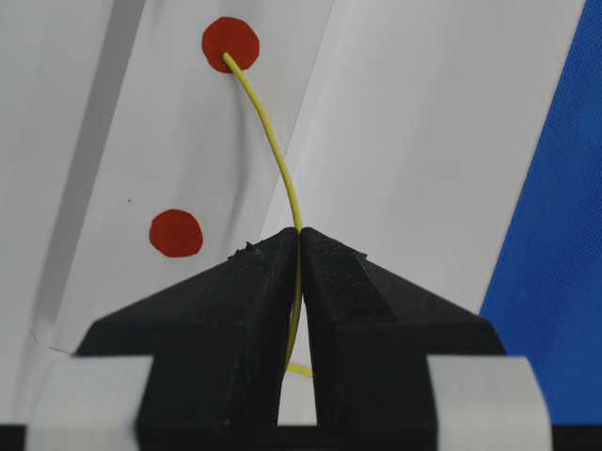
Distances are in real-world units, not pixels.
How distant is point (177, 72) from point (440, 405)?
0.141 m

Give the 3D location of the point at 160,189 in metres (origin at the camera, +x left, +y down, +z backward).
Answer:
(0.040, -0.010, -0.183)

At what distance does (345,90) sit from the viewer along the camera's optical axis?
0.700ft

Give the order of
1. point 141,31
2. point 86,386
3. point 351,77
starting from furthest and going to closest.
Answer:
point 351,77
point 141,31
point 86,386

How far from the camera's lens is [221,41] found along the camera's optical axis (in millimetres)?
180

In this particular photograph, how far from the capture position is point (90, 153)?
198mm

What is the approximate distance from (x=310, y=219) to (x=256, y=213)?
35 millimetres

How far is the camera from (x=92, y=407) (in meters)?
0.064

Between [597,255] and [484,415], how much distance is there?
0.199 metres

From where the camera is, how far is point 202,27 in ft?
0.587

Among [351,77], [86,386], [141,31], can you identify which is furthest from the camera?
[351,77]

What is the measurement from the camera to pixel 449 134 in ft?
0.723

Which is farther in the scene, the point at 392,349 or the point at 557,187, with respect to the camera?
the point at 557,187

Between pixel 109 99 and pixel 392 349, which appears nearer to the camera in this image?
pixel 392 349

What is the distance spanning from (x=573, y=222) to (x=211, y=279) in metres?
0.179

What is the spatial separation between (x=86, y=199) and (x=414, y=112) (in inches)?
4.69

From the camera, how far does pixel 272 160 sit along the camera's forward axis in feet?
0.610

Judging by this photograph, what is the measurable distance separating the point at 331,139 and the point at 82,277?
9.7 centimetres

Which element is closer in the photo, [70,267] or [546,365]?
[70,267]

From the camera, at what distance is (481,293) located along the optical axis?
23.1 centimetres

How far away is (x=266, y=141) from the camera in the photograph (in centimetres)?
18.5

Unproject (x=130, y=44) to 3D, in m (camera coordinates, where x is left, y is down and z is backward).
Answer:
(0.051, -0.057, -0.192)

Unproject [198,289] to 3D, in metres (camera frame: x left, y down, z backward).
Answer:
(0.015, 0.011, -0.095)
